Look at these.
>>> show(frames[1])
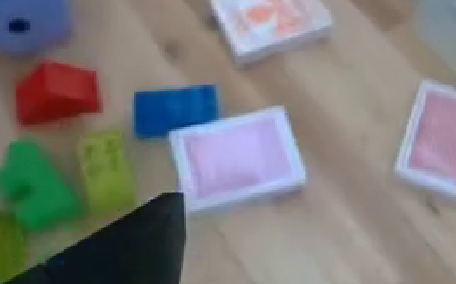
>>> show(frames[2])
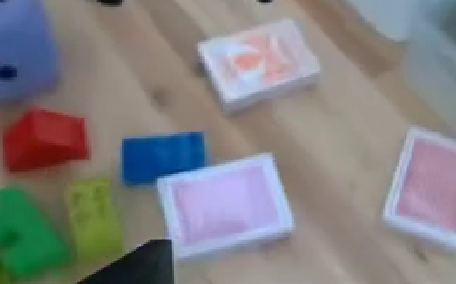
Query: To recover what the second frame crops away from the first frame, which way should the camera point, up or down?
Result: Down.
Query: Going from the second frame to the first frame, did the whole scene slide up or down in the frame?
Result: Up.
